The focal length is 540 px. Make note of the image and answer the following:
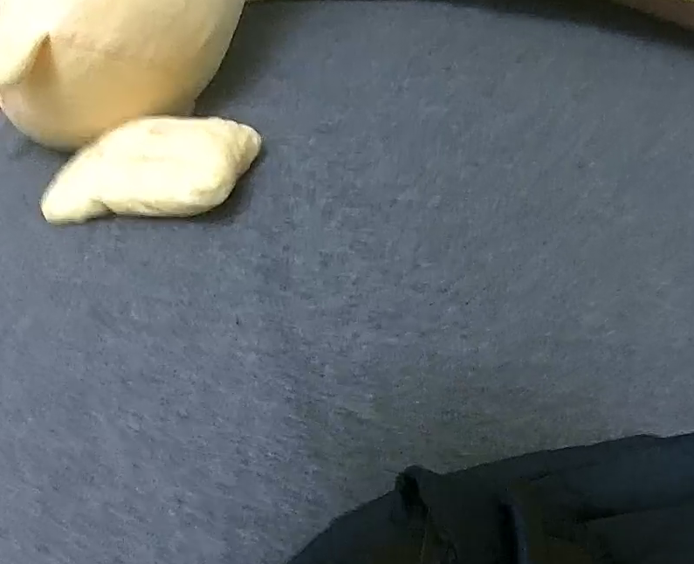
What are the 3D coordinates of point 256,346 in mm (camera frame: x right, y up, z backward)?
(-32, -21, -184)

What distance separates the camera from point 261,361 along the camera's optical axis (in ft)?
0.590

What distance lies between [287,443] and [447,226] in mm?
104

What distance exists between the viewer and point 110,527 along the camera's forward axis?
5.89 inches

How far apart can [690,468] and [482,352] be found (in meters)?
0.077

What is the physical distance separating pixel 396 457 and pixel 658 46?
0.334m

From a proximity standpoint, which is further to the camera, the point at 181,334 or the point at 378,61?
the point at 378,61

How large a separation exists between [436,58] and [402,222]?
0.458ft

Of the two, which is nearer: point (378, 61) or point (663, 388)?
point (663, 388)

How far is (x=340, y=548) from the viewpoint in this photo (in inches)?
5.16

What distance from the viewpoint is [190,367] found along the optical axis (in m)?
0.183

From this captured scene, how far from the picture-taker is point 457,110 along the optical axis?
258 mm

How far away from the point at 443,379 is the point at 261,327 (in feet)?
0.219

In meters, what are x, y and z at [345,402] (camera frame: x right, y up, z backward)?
(-0.001, -0.038, -0.166)

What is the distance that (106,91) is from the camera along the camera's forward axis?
21.7 centimetres

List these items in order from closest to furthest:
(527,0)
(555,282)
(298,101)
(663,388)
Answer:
(663,388) → (555,282) → (298,101) → (527,0)

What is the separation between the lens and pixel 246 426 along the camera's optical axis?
165mm

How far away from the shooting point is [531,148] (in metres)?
0.234

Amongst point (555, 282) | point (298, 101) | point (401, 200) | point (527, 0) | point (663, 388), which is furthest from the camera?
point (527, 0)

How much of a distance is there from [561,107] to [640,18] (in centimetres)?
17.6

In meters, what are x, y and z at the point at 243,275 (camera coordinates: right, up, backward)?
(-0.040, 0.003, -0.205)

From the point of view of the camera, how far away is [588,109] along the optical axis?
0.253 meters

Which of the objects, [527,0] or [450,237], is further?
[527,0]
